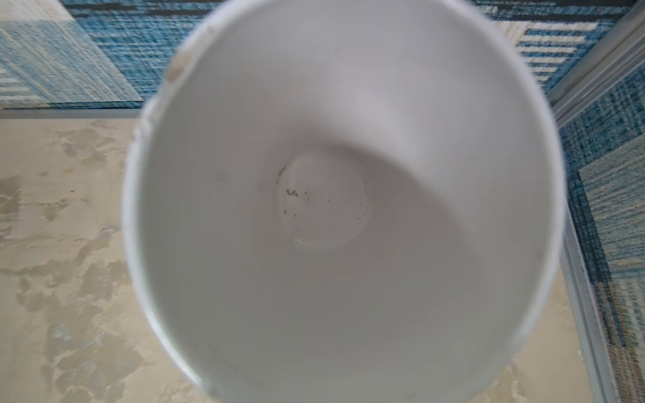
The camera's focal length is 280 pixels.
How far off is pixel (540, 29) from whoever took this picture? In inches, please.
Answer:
Roughly 11.0 inches.
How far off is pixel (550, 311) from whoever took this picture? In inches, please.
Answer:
Roughly 11.2 inches.
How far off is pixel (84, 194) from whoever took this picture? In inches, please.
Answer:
Roughly 13.8 inches.
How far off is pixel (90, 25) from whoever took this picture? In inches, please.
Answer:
Roughly 11.9 inches.
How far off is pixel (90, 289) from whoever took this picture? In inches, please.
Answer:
Roughly 12.5 inches.
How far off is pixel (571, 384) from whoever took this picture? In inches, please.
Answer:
Roughly 10.4 inches.
